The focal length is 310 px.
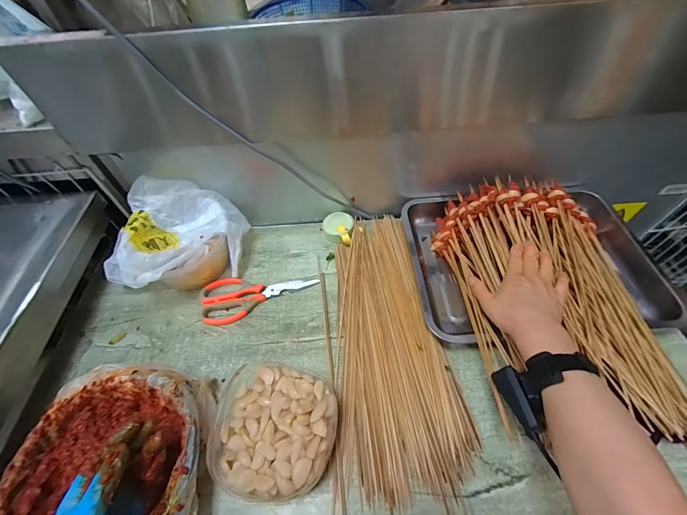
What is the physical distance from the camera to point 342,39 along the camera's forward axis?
0.584 metres

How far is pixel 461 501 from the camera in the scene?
374 millimetres

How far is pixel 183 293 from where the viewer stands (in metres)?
0.564

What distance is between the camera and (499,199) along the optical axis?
1.786 ft

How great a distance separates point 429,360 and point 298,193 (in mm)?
648

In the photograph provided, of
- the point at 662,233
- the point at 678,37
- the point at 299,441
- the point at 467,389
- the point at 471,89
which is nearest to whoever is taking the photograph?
the point at 299,441

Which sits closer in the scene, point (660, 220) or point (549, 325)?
point (549, 325)

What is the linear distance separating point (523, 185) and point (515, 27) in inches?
12.91

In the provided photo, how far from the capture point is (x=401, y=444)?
1.335 ft

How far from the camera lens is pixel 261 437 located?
14.55 inches

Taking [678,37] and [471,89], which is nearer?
[471,89]

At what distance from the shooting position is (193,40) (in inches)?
14.27

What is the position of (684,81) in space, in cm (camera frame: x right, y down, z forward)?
(104.6, -53.9, 94.8)

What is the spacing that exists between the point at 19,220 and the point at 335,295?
55.6 cm

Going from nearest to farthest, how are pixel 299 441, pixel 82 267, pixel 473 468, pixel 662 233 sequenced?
pixel 299 441 < pixel 473 468 < pixel 82 267 < pixel 662 233

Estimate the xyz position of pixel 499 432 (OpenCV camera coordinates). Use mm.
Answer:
(208, 234, 413)

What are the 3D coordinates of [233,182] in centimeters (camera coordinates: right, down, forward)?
(-21.9, -14.9, 61.8)

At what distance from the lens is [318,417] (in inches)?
14.47

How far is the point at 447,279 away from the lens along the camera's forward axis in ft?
1.828

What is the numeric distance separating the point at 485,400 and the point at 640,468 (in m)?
0.212

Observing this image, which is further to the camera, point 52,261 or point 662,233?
point 662,233

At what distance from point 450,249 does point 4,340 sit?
0.659 metres

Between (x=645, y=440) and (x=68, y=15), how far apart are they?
2.679 feet
